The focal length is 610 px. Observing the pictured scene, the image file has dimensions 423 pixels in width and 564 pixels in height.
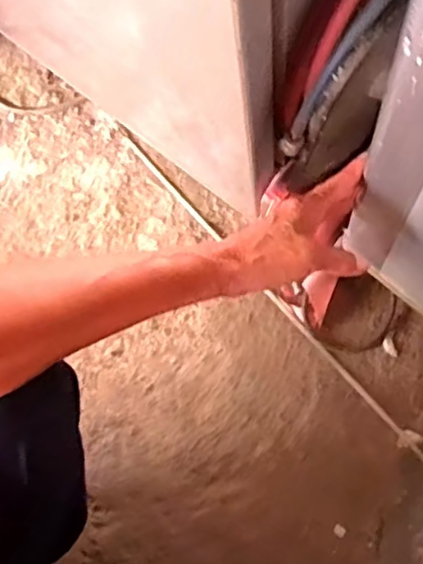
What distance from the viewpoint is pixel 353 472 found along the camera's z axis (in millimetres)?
631

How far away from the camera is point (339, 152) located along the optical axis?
54.2 cm

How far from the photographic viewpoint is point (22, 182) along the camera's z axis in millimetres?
769

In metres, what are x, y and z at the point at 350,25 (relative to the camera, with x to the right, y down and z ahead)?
(0.094, -0.174, 0.405)

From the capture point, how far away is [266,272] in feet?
1.37

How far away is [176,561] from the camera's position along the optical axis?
24.97 inches

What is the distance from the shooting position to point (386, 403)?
25.35 inches

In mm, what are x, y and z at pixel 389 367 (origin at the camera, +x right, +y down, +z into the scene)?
(196, 94, 654)

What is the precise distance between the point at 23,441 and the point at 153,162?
44.4 centimetres

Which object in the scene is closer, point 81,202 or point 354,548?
point 354,548

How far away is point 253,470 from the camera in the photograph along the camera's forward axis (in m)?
0.65

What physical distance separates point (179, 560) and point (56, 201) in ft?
1.42

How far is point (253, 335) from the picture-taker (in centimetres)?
68.5

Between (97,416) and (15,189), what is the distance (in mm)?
297

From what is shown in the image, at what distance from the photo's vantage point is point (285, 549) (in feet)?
2.04

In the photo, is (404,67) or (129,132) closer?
(404,67)

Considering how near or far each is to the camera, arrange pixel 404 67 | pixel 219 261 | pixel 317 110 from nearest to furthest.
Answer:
pixel 404 67 → pixel 219 261 → pixel 317 110

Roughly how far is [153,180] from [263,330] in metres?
0.23

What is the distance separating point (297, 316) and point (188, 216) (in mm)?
177

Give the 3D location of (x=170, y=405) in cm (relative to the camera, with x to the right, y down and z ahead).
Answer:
(-4.4, 13.6, 67.7)

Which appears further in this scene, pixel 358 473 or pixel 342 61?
pixel 358 473

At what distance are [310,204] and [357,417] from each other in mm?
299

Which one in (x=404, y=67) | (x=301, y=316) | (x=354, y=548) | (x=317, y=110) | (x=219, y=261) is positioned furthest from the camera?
(x=301, y=316)
